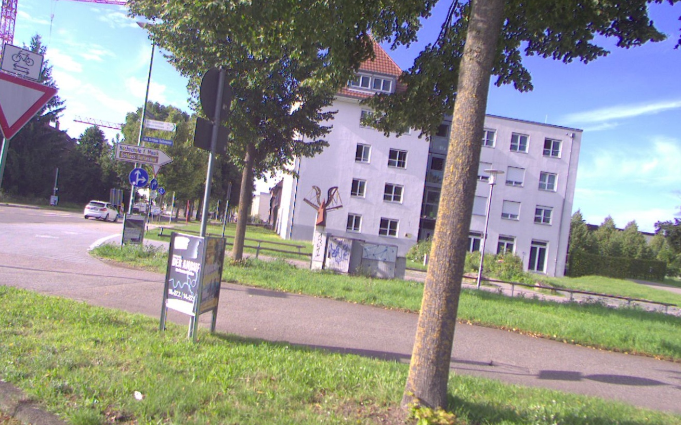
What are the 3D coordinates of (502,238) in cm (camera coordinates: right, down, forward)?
(1343, 207, 4336)

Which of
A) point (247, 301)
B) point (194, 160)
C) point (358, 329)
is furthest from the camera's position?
point (194, 160)

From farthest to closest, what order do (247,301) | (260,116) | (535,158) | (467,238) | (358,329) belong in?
(535,158), (260,116), (247,301), (358,329), (467,238)

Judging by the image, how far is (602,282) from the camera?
40.9 meters

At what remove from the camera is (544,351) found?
831 cm

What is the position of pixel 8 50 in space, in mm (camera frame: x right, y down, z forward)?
(-3843, -1800, 5806)

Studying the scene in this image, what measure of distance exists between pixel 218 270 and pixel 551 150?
42.4 meters

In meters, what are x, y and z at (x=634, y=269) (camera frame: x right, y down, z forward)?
(29.04, 5.54, 52.26)

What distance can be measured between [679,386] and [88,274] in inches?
405

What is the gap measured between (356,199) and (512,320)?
102 ft

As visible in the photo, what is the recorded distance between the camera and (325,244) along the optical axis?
56.8 feet

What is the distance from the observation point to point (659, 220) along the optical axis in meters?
68.6

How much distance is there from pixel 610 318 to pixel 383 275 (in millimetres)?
6744

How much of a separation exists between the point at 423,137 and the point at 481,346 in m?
3.26

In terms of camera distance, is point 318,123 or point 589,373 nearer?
point 589,373

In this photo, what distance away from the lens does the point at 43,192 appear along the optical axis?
57.4 metres

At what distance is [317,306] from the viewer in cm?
990

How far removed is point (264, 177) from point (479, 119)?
44.1ft

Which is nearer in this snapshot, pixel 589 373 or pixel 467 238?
pixel 467 238

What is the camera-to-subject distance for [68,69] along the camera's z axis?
5987 millimetres

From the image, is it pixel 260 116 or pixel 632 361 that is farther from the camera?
pixel 260 116

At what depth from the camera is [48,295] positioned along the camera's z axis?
7411 millimetres

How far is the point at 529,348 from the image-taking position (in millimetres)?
8431
